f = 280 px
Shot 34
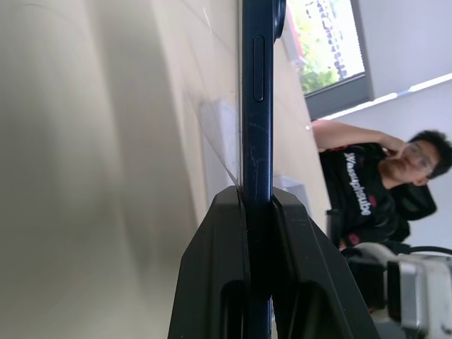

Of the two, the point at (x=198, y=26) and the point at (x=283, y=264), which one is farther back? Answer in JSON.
{"answer": "point at (x=198, y=26)"}
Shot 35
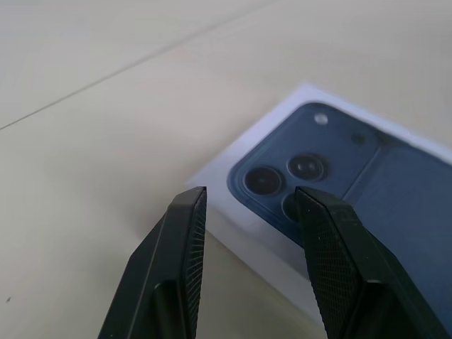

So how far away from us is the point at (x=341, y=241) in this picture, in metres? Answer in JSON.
{"answer_m": 0.066}
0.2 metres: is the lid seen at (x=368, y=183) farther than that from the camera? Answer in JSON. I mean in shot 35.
{"answer": false}
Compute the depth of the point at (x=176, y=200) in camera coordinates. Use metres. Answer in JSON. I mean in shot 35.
{"answer_m": 0.092}
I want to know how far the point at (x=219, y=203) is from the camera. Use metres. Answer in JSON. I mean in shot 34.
{"answer_m": 0.079}
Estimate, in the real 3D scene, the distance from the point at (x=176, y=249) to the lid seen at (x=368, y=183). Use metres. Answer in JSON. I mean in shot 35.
{"answer_m": 0.091}
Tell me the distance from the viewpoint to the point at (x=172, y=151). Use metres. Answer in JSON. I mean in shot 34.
{"answer_m": 0.178}
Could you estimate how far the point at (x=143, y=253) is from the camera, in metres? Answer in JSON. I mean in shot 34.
{"answer_m": 0.132}
